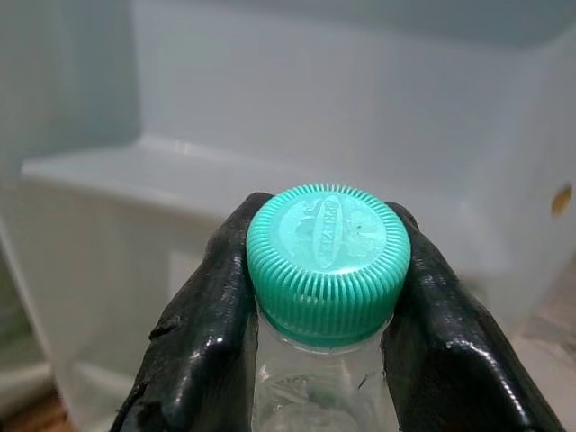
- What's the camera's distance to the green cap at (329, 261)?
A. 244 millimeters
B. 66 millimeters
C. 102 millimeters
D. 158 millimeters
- B
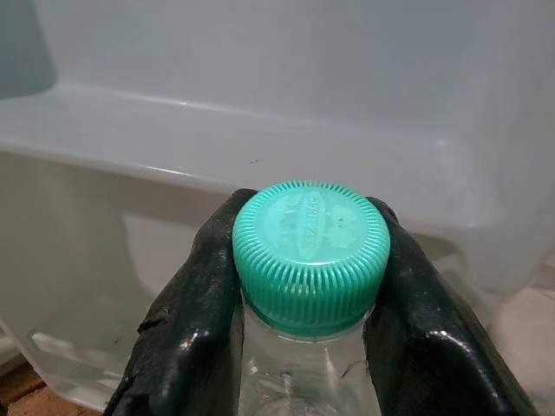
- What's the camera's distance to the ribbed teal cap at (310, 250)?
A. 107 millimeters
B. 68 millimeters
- B
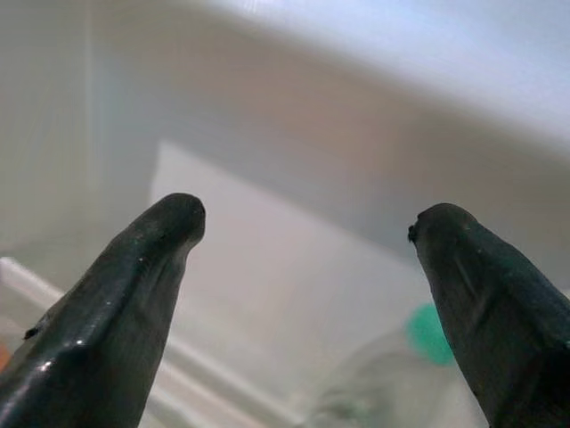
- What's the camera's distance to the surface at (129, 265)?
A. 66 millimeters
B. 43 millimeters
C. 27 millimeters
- A
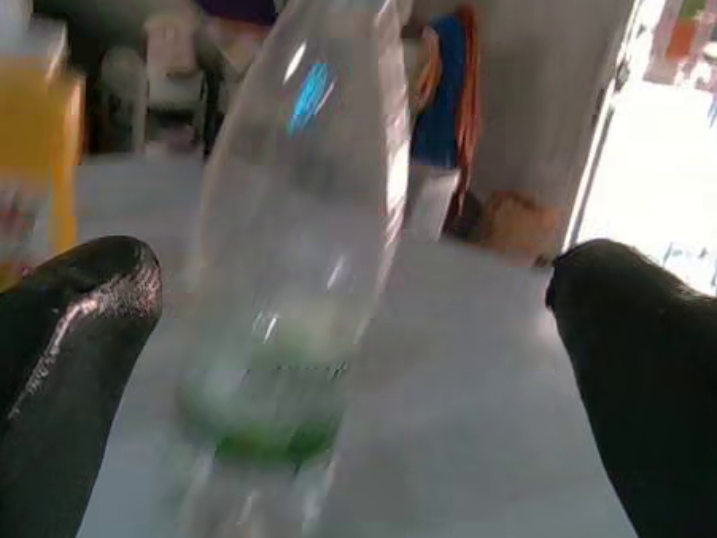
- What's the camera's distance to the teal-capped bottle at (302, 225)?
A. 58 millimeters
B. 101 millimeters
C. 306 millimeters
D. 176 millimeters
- D
